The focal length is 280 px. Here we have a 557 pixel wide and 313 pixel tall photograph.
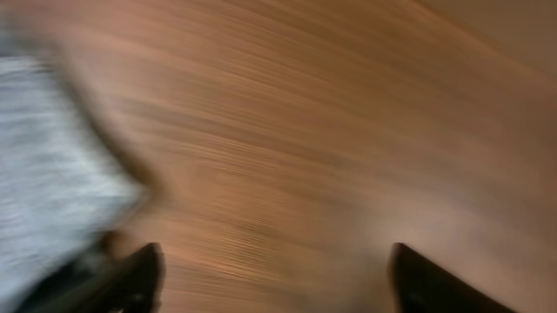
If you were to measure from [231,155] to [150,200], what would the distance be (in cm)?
9.0

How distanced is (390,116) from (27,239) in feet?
1.276

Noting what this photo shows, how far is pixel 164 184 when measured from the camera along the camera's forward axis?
0.277m

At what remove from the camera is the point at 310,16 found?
12.57 inches

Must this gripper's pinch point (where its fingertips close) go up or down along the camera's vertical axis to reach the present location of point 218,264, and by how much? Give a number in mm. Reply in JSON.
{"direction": "down", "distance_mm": 76}

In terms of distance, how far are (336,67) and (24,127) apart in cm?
31.2

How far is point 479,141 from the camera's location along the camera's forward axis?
1.238 feet

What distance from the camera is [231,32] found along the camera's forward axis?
297 mm

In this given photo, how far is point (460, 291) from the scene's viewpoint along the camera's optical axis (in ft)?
0.207

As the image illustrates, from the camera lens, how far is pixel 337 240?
1.054 feet

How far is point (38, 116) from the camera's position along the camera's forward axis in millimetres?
251

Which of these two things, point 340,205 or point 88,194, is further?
point 340,205

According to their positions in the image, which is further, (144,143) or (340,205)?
(340,205)

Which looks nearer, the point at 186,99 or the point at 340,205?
the point at 186,99

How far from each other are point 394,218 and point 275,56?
237mm

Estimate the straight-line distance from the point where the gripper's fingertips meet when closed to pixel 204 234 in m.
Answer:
0.208

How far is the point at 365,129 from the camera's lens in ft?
1.096

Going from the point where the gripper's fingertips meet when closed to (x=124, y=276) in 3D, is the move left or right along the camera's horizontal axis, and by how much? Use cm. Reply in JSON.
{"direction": "left", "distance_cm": 4.0}

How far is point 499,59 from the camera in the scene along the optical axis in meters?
0.388

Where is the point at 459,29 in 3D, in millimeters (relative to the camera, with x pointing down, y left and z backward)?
(-171, -238, -371)

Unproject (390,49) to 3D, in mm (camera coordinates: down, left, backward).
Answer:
(-133, -136, -345)

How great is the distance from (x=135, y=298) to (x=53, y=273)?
0.241 meters

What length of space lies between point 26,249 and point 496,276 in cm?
54.0

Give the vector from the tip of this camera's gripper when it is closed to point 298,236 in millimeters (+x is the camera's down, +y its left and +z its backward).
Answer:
(53, -21, -214)

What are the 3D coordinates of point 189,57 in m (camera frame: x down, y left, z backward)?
(-0.101, 0.092, -0.285)
